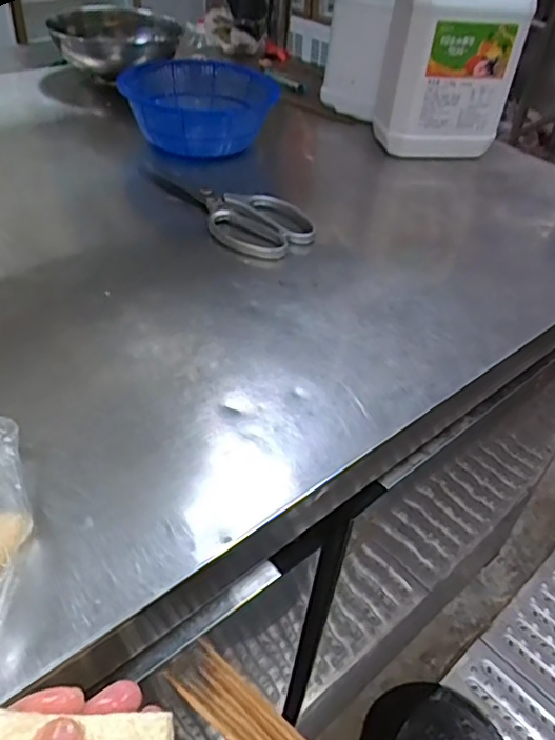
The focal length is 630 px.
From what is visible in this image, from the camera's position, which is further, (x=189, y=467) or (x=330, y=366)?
(x=330, y=366)

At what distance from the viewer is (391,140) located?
0.781 meters

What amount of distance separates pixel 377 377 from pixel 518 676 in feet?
2.958

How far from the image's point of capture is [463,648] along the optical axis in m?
1.119

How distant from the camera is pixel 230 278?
0.547 metres

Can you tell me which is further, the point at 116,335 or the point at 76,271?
the point at 76,271

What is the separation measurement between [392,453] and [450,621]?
2.517 ft

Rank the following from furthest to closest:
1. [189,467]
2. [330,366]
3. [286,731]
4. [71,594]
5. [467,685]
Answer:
[467,685]
[330,366]
[189,467]
[71,594]
[286,731]

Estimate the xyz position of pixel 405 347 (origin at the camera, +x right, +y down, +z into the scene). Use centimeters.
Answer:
(10.2, -1.8, 49.7)

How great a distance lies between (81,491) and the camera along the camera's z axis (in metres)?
0.373

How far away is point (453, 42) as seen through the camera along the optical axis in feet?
2.349

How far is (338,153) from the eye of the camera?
88.3 centimetres

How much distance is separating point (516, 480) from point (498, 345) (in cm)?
31.7

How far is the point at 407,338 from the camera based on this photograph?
0.506 metres

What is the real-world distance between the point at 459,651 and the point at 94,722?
102.8cm

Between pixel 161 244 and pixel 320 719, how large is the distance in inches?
33.35

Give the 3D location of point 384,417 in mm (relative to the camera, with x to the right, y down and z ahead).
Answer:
(75, 33, 436)

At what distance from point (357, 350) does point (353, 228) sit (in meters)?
0.438

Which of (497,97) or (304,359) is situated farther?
(497,97)

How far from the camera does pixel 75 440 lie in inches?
15.85

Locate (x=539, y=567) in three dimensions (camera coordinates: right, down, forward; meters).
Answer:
(0.533, 0.402, 1.260)

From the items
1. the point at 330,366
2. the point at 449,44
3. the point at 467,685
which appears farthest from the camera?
the point at 467,685

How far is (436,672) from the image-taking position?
3.588 ft
